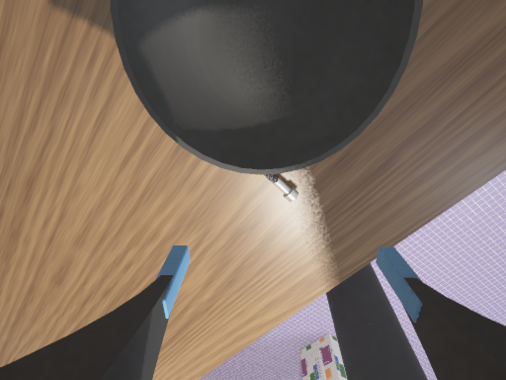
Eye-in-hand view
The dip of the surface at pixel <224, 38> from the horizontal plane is 0°.
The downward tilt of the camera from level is 61°.
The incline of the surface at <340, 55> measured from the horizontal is 33°.
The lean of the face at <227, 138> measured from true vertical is 39°.
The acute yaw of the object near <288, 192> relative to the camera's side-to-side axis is 44°.
